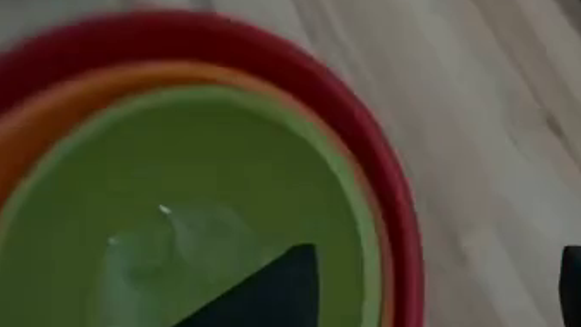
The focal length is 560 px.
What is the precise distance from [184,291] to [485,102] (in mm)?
219

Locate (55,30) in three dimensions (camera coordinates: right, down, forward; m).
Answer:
(-0.117, -0.068, 0.307)

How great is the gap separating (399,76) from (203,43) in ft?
0.46

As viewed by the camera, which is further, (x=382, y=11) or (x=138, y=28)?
(x=382, y=11)

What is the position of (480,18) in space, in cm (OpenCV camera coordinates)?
(13.2, -10.1, 37.4)

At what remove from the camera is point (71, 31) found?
0.31 m

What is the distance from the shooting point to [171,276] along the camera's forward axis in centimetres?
32.9

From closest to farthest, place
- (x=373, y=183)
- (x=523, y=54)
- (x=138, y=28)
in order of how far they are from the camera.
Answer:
(x=373, y=183)
(x=138, y=28)
(x=523, y=54)

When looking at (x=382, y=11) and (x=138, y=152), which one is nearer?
(x=138, y=152)

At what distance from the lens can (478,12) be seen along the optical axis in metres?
0.38

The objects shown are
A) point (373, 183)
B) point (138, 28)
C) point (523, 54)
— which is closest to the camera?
point (373, 183)

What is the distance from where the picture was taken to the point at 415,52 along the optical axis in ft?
1.23

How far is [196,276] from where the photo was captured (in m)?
0.33

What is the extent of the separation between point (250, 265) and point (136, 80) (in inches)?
4.58

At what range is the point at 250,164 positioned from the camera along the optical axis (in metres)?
0.31

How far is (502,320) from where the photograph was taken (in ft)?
1.00

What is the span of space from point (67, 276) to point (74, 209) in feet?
0.12

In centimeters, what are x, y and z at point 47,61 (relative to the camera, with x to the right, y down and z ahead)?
(-12.4, -5.3, 31.4)

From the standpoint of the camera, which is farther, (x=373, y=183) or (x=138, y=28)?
(x=138, y=28)

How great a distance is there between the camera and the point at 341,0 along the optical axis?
40.2 centimetres

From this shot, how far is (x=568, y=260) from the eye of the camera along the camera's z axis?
0.10m

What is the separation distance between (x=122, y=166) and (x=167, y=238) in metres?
0.05

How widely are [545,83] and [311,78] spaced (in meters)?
0.17
